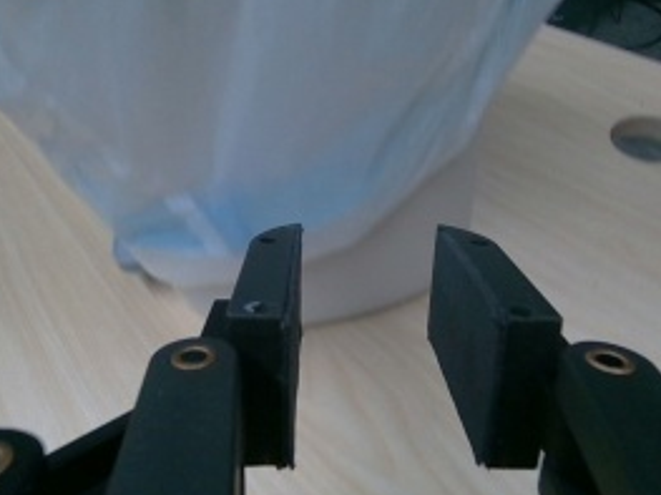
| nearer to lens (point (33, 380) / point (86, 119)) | point (86, 119) |
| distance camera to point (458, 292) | 4 inches |
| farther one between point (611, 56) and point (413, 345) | point (611, 56) |
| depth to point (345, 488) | 10 inches |
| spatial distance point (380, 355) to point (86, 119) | 7 inches |
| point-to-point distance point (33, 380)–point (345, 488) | 7 inches |
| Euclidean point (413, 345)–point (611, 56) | 12 inches |
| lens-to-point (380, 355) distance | 11 inches |
